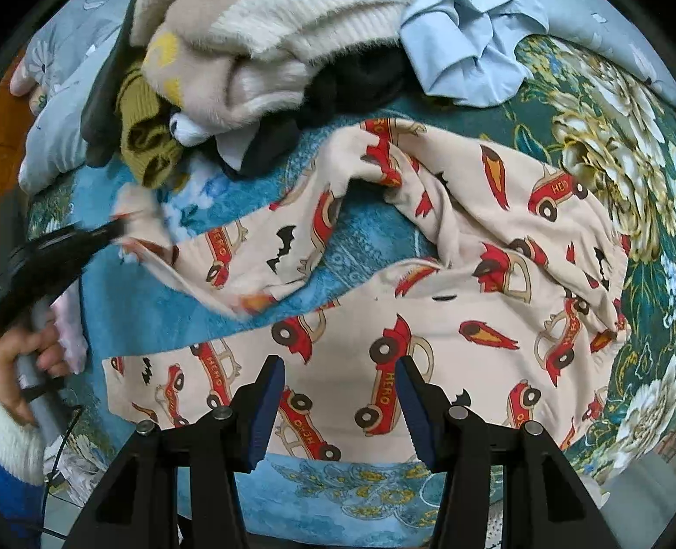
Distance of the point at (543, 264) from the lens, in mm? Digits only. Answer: 187
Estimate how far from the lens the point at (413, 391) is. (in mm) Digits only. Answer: 95
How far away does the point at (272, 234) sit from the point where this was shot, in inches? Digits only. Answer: 9.2
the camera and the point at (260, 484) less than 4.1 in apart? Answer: No.
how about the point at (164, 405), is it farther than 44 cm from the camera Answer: No.
